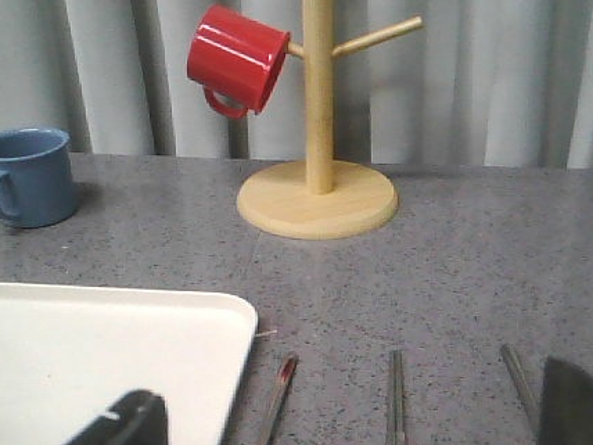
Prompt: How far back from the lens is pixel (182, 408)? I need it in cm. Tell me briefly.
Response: Close to 40.0 cm.

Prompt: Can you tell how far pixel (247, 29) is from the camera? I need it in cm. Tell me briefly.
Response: I'd estimate 56.1 cm.

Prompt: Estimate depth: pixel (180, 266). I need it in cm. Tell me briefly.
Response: Estimated at 54.1 cm.

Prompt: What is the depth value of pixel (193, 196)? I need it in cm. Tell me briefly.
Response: Around 65.2 cm.

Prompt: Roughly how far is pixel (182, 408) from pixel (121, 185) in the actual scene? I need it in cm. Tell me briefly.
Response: roughly 32.9 cm

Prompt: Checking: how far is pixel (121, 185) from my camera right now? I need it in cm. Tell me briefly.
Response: 67.8 cm from the camera.

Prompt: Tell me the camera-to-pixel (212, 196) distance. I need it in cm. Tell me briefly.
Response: Somewhere near 65.1 cm.

